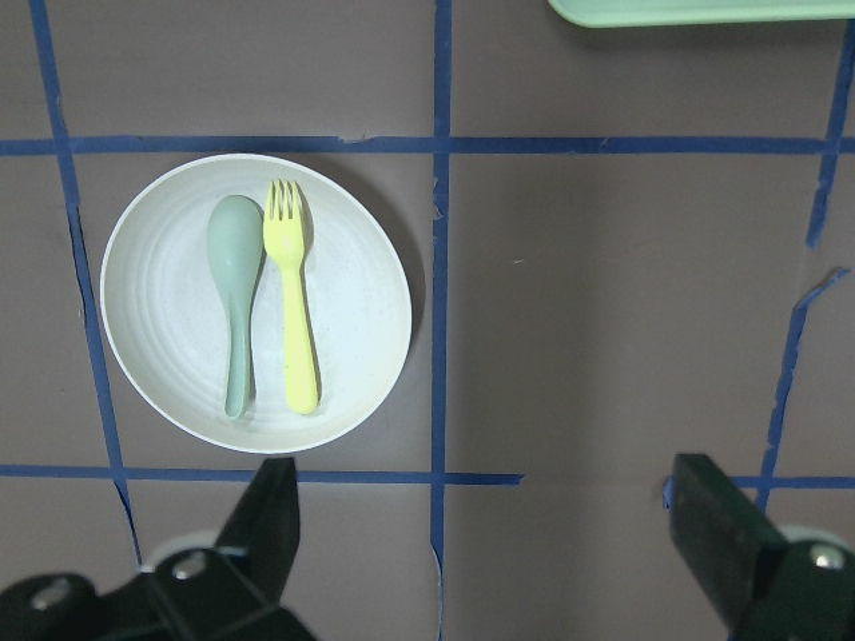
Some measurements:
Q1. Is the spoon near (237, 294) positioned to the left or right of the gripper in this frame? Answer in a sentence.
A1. Relative to the end effector, the spoon near (237, 294) falls on the left.

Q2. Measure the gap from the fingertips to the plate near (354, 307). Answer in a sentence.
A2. Distance from the claw tips to the plate near (354, 307) is estimated at 27.1 cm.

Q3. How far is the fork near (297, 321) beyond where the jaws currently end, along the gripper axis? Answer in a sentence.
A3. In the gripper's forward direction, the gap from the tips to the fork near (297, 321) measures 25.1 cm.

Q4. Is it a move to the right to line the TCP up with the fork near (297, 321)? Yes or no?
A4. no

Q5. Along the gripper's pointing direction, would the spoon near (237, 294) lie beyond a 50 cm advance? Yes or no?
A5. no

